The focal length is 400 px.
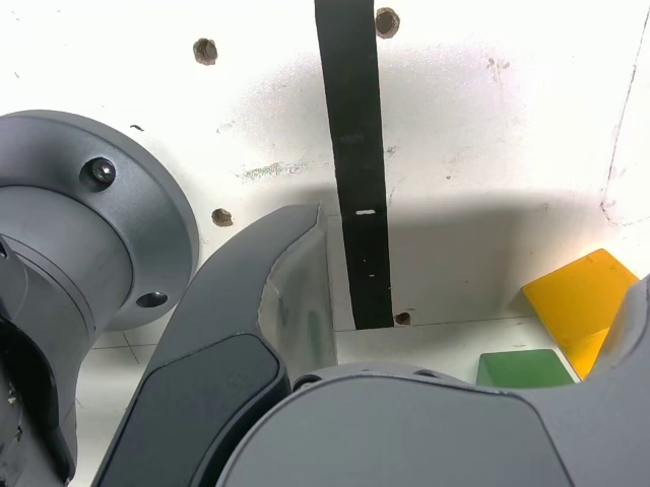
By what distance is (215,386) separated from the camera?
67 millimetres

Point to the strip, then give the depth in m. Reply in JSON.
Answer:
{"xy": [359, 153], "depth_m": 0.158}

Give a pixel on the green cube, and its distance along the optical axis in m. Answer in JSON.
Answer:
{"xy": [524, 368], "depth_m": 0.204}

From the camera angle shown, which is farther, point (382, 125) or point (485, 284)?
point (485, 284)

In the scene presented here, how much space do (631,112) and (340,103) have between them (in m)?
0.110

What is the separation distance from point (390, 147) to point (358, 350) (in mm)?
113

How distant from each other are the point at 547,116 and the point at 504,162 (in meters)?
0.022

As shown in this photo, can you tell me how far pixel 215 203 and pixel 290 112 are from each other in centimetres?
5.1

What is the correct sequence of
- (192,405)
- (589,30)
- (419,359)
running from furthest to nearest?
(419,359) > (589,30) > (192,405)

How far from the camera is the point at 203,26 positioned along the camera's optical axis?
0.444ft

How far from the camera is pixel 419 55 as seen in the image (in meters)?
0.139

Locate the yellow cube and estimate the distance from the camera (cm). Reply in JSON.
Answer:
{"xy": [580, 298], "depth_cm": 17.2}

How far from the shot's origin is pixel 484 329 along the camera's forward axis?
0.207 meters

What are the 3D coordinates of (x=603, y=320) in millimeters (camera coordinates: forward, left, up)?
(160, -115, -31)

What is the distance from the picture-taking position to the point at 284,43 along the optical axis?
138 millimetres

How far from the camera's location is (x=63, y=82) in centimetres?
14.5

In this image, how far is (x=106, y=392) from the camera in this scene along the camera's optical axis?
236 mm

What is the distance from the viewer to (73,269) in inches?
5.14

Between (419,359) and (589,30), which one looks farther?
(419,359)

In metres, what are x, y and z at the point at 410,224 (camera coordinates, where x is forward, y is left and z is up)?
(0.175, -0.039, 0.008)
